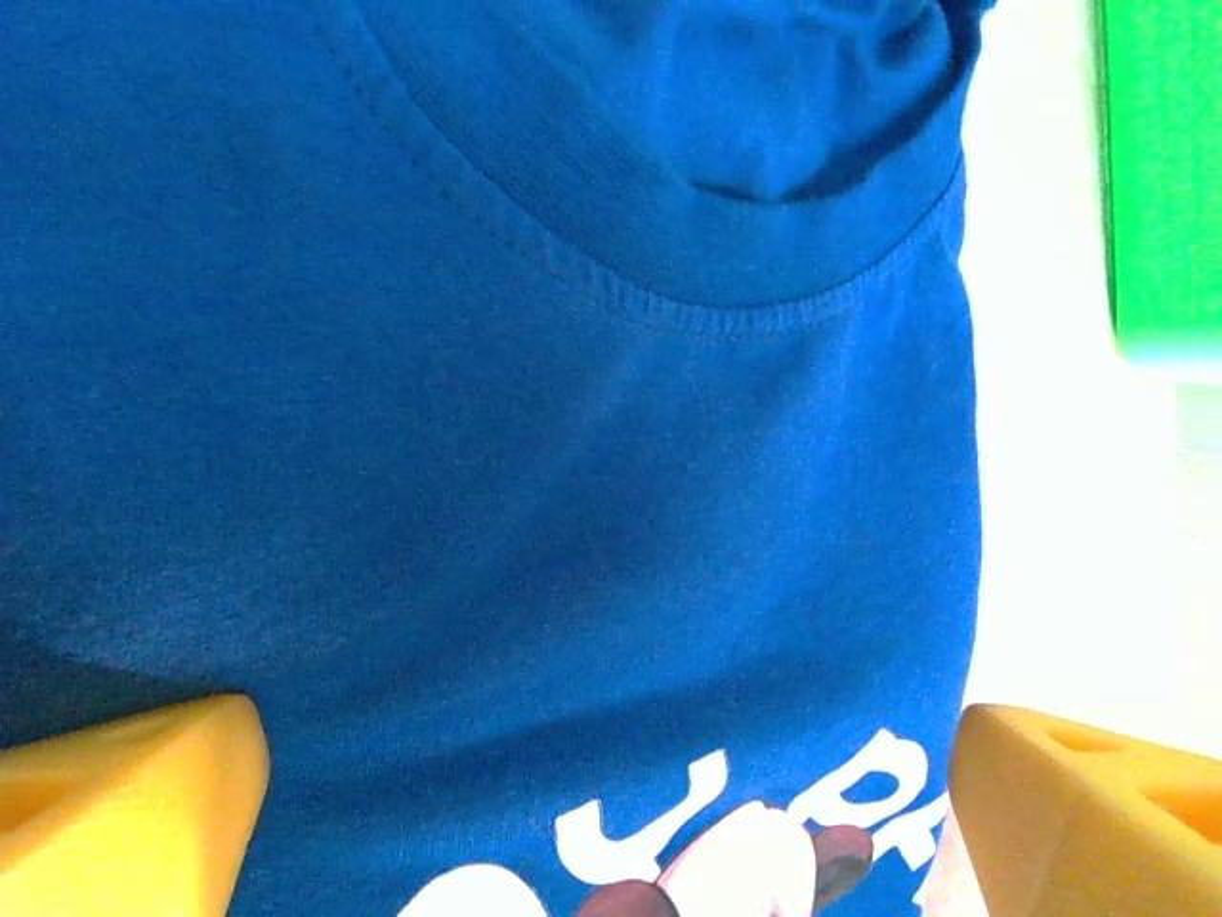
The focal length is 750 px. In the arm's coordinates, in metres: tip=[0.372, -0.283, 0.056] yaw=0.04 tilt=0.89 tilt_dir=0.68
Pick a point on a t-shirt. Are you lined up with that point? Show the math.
T-shirt: pixel (489, 392)
Spot straight below the gripper: (492, 699)
Gap right in the image ≈ -0.001 m
Gap up in the image ≈ 0.046 m
Image right, in the arm's axes = (cos(yaw), sin(yaw)) = (cos(0.04), sin(0.04)) = (0.999, 0.040)
Image up, in the arm's axes = (-sin(yaw), cos(yaw)) = (-0.040, 0.999)
Move = gap right × image right + gap up × image up = -0.001 × (0.999, 0.040) + 0.046 × (-0.040, 0.999) = (-0.003, 0.046) m
New position = tip + move = (0.372, -0.283) + (-0.003, 0.046) = (0.369, -0.237) m
Distance to move = √((-0.003)² + 0.046²) = 0.046 m
Lined up (within 0.02 m)? 0.046 ≥ 0.02, so no
